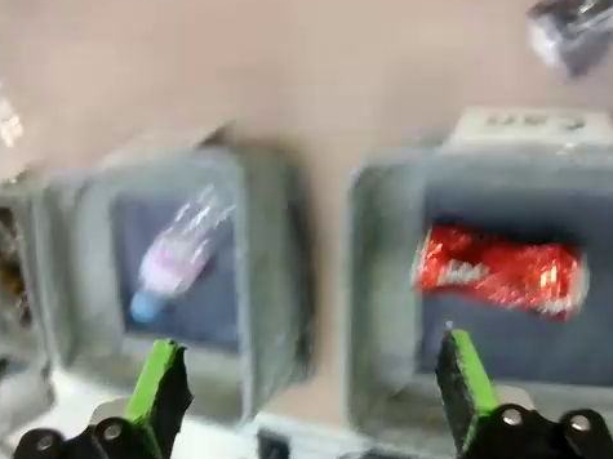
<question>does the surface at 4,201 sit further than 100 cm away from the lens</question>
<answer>no</answer>
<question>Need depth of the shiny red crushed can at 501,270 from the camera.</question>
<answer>around 31.5 cm</answer>
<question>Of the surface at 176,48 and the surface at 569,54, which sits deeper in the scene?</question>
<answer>the surface at 176,48</answer>
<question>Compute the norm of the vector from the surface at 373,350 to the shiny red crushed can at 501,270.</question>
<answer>around 13.8 cm</answer>
